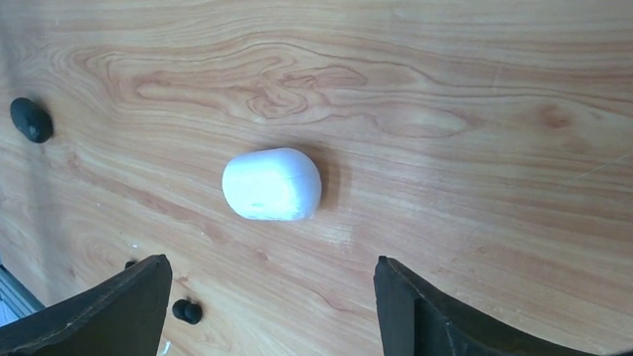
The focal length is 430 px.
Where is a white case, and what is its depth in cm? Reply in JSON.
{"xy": [271, 183], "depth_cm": 22.4}
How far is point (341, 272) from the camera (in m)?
0.24
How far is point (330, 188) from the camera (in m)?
0.23
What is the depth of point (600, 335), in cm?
16.3
